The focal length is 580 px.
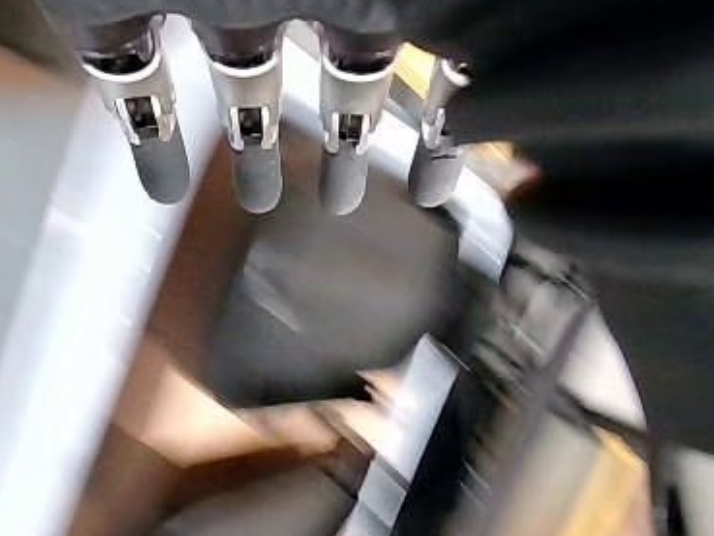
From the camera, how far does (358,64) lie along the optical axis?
0.423 ft

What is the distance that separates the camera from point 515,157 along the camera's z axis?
0.252ft

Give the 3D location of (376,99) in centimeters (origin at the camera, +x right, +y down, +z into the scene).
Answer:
(0.4, -4.0, 14.4)

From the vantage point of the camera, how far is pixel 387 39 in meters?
0.117

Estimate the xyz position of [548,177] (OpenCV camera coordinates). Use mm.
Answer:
(23, -11, 75)

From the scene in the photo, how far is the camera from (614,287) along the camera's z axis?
0.256ft

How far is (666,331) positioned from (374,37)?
0.235ft

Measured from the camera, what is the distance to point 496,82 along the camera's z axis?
0.068 meters

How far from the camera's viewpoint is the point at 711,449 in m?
0.093

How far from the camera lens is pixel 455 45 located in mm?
69

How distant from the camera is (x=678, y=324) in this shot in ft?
0.281

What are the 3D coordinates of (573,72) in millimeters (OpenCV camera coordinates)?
(20, -18, 60)

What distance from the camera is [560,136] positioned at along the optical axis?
0.065 m

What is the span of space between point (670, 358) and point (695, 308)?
0.035 feet
